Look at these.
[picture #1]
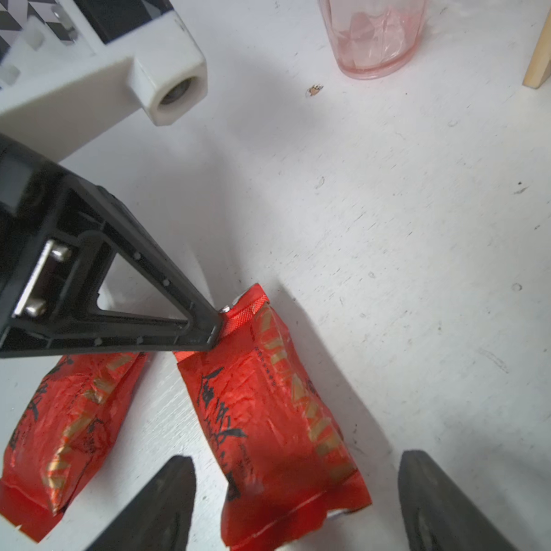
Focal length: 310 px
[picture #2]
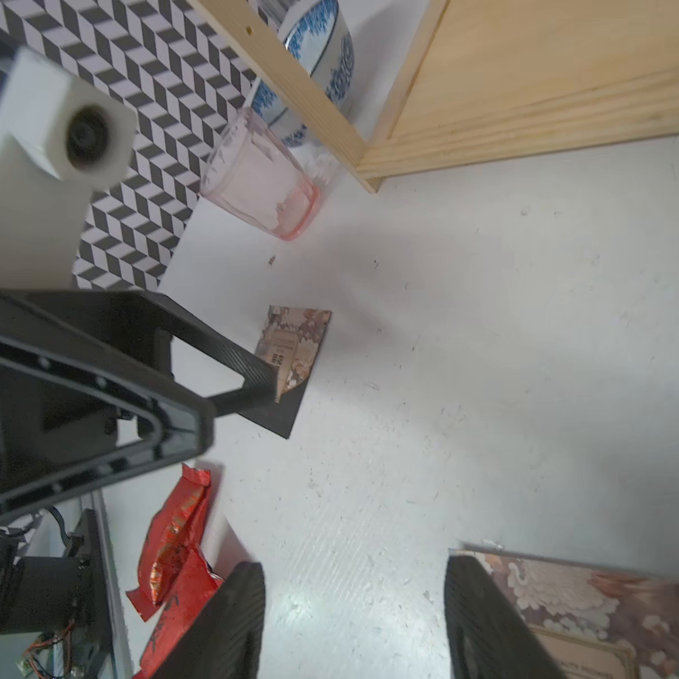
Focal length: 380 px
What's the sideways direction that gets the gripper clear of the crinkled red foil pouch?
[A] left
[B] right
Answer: [B] right
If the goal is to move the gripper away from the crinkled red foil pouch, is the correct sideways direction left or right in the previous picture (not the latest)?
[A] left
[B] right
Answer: [B] right
